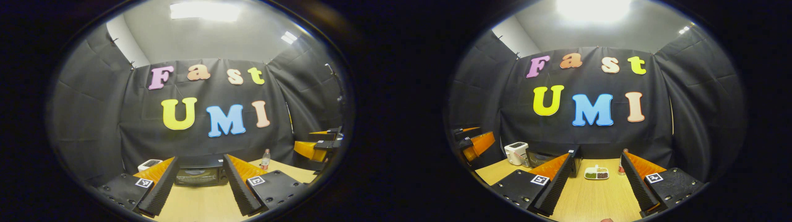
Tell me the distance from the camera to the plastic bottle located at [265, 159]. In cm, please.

54.7 centimetres

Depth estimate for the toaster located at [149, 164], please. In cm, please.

57.3 centimetres

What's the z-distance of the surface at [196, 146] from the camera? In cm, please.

85.3 centimetres

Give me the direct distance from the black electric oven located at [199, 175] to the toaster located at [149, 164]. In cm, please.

37.6 centimetres

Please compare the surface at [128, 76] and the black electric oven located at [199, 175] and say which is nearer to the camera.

the black electric oven located at [199, 175]

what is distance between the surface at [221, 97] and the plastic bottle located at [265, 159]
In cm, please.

78.6 centimetres

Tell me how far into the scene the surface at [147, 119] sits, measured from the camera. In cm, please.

91.3 centimetres

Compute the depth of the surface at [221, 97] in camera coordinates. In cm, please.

98.8 centimetres

